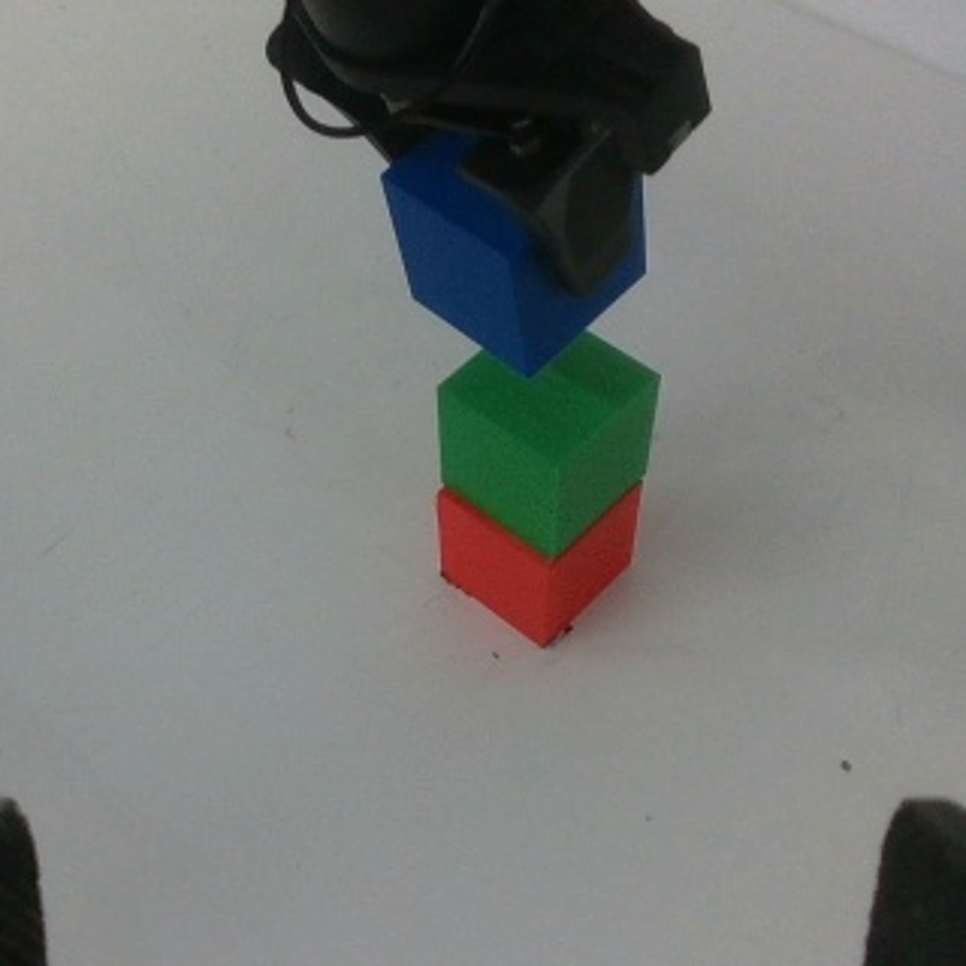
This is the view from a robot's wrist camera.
From the camera, how far is the red cube at (538, 590)? A rough figure will do. Reply in plain English. Somewhere near 46 centimetres.
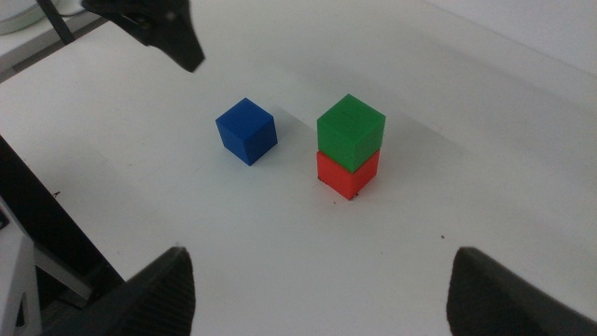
From the camera, how far is the green cube at (351, 124)? A rough figure will do. Reply in plain English. Somewhere near 41 centimetres.
